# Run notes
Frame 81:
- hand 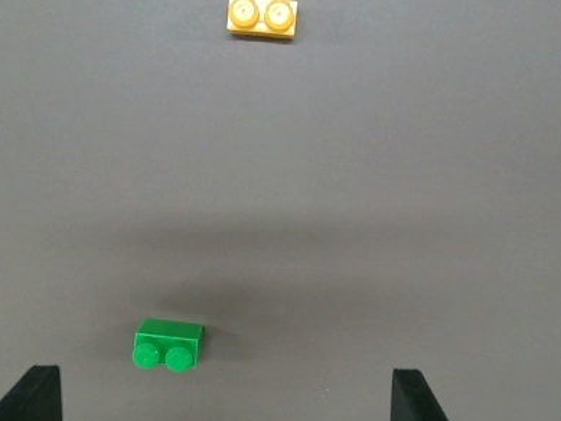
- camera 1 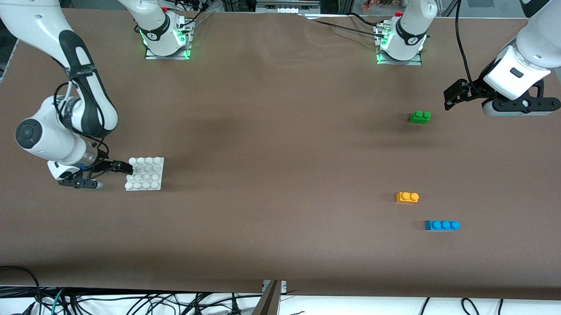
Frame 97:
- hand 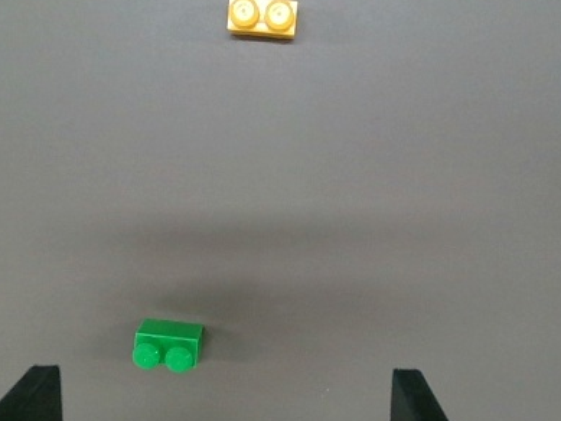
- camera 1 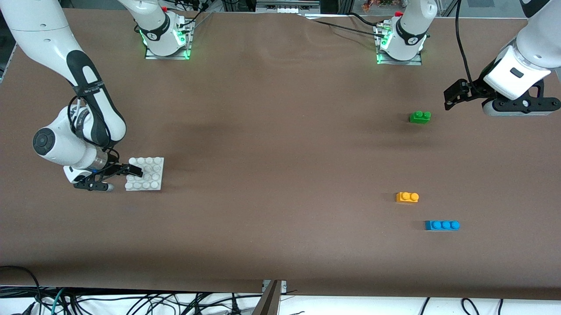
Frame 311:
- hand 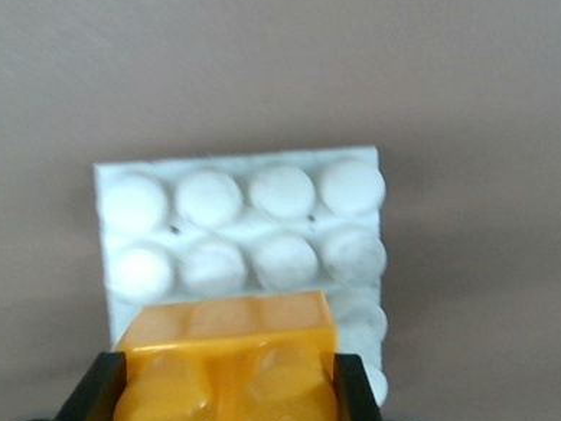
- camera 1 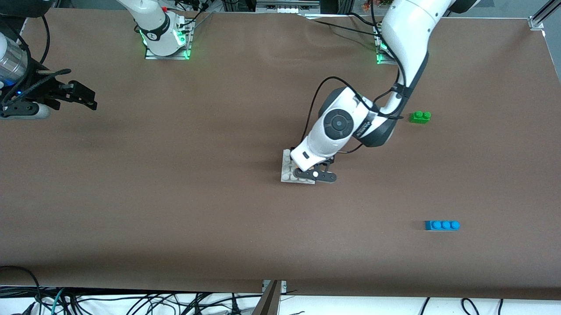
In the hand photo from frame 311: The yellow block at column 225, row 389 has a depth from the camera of 15.9 centimeters.
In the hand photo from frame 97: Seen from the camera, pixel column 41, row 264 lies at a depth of 57.5 centimeters.
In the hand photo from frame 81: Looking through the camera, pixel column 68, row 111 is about 54.2 centimeters away.
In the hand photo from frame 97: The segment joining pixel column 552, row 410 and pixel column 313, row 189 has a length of 35.6 centimeters.
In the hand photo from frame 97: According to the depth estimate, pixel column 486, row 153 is 56.2 centimeters from the camera.
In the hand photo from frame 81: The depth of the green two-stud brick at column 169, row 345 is 55.3 centimeters.
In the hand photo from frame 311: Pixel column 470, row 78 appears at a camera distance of 26.8 centimeters.
